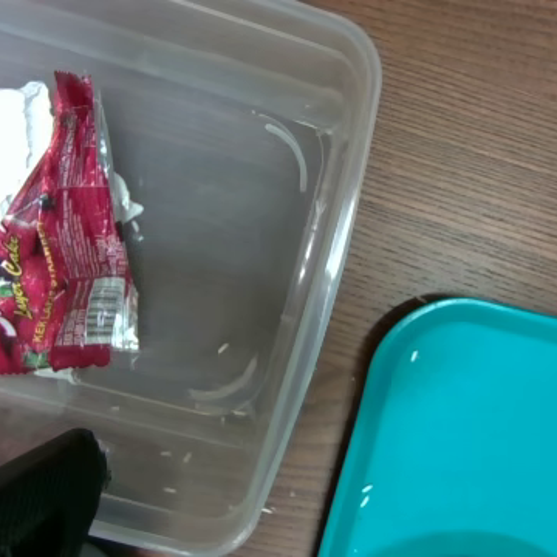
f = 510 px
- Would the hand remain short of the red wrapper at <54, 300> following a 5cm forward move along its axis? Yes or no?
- yes
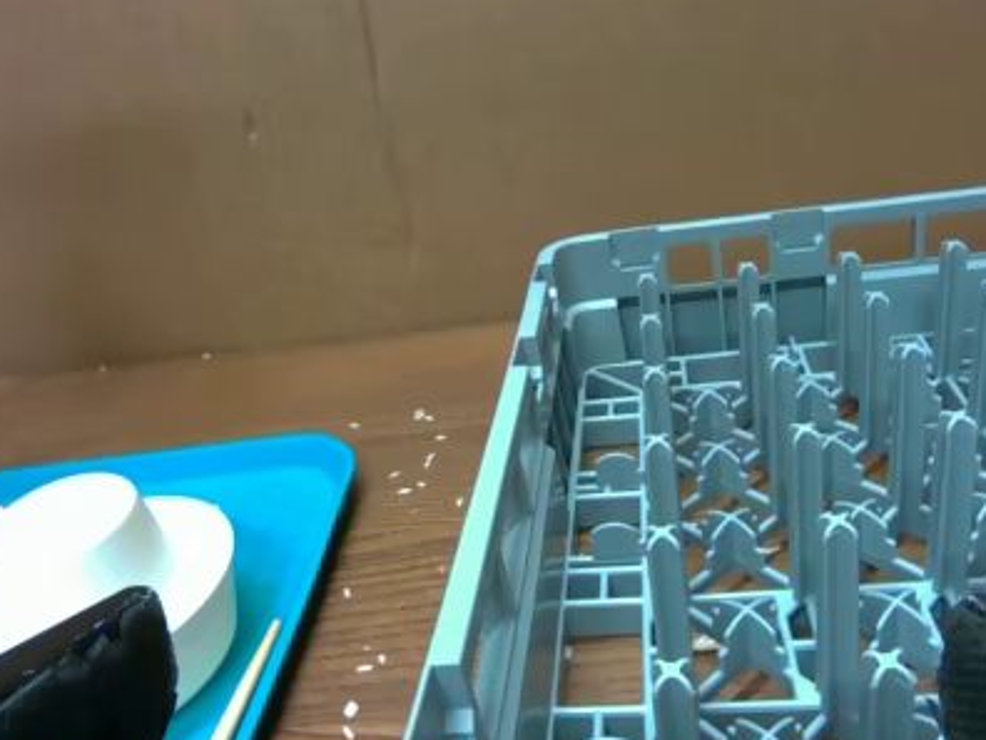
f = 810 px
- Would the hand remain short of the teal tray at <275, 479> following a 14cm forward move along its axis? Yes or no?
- yes
